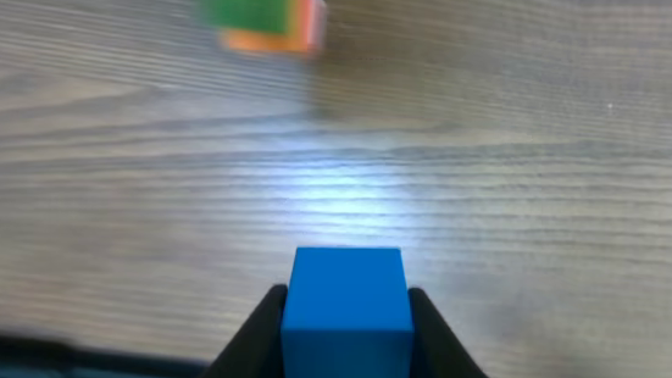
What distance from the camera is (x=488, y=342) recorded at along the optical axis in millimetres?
287

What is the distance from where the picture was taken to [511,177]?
24.4 cm

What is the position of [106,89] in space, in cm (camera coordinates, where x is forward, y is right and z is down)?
(24.1, -13.8, -6.0)

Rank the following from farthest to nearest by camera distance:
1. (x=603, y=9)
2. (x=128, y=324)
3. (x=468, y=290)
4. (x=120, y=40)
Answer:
1. (x=128, y=324)
2. (x=468, y=290)
3. (x=120, y=40)
4. (x=603, y=9)

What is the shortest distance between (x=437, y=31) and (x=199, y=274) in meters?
0.221

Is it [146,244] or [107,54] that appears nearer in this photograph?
[107,54]

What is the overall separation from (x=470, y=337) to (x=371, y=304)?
0.775 ft

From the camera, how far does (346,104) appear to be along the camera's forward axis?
0.235m

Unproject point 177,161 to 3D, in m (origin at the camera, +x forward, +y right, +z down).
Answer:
(0.254, -0.100, -0.017)

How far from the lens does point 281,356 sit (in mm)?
79

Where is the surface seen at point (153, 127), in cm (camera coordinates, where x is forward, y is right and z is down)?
(24.7, -11.3, -3.8)

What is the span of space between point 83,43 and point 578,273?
342mm

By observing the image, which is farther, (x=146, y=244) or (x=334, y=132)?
(x=146, y=244)

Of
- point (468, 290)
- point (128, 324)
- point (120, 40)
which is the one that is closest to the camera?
point (120, 40)

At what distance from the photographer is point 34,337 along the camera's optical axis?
1.016 ft

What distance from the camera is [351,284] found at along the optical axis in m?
0.088

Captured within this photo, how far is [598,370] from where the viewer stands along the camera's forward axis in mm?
290

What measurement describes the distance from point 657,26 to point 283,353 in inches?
10.12

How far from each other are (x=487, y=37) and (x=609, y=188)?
0.122 metres

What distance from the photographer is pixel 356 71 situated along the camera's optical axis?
0.228 meters

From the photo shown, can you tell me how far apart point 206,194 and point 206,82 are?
0.071 metres

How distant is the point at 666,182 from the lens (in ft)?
0.783
